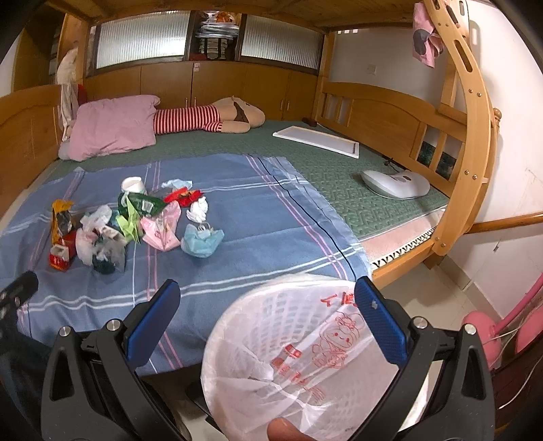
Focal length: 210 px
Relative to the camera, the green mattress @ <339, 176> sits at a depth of seventy-five centimetres.
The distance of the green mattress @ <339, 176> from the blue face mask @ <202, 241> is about sixty centimetres.
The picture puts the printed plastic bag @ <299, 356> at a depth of thirty-four centimetres.
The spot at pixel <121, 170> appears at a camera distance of sixty-one centimetres.
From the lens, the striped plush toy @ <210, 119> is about one hundred nine centimetres away.
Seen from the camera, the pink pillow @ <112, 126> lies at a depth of seventy-four centimetres.
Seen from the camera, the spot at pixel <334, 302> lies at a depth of thirty centimetres.
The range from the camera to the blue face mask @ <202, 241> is thirty-three centimetres.
